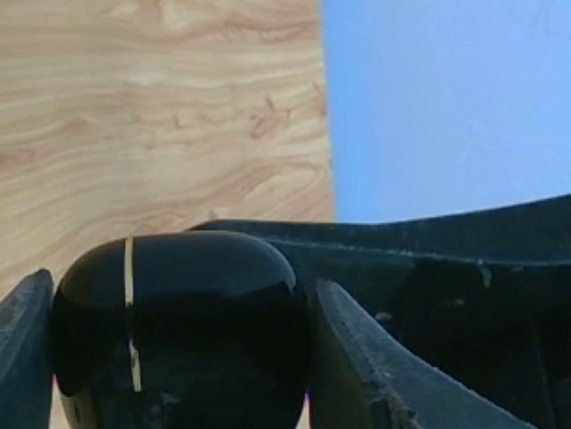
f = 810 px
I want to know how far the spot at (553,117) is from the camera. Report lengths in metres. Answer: 0.790 m
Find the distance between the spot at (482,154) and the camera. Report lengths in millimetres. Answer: 821 mm
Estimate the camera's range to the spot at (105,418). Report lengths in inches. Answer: 5.1 in
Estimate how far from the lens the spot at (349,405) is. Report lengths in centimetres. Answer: 10.9 cm
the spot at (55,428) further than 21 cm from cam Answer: yes
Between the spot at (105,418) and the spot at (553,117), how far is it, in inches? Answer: 28.6 in
